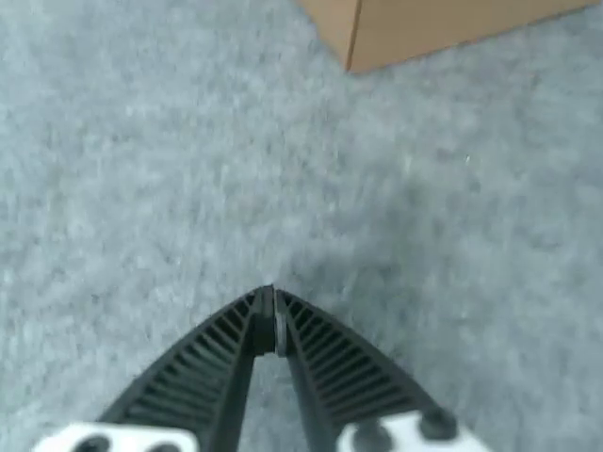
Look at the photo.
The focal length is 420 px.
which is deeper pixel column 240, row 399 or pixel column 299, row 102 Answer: pixel column 299, row 102
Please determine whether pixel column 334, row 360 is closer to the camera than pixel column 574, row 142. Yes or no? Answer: Yes
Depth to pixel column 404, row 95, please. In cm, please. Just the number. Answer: 22.7
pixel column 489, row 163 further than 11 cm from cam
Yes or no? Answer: Yes
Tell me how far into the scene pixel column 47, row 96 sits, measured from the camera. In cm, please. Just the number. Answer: 21.4
